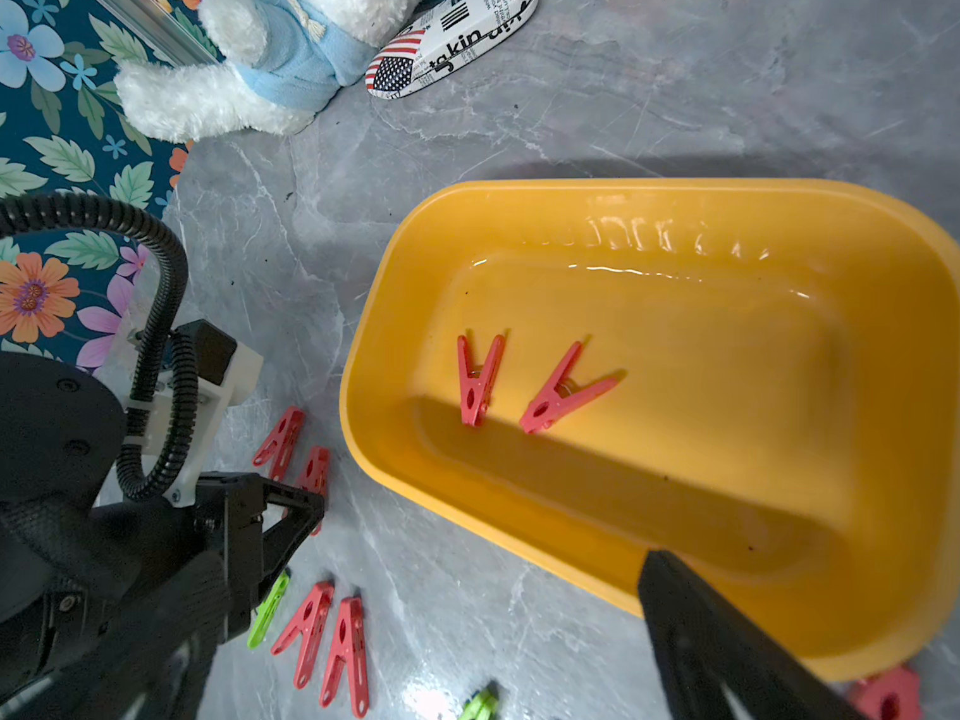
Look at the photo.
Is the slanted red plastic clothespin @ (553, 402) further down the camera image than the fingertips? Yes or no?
no
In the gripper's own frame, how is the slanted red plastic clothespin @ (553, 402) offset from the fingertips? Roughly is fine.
7 centimetres right, 5 centimetres down, 14 centimetres forward
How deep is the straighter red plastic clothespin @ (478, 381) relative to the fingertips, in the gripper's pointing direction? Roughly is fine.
16 centimetres
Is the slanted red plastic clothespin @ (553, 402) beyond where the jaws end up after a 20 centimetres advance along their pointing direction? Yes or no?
no
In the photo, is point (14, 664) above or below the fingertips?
below
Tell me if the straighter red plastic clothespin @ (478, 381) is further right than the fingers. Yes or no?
yes
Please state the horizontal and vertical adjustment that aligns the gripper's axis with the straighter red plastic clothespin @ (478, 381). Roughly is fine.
3 centimetres right, 6 centimetres down
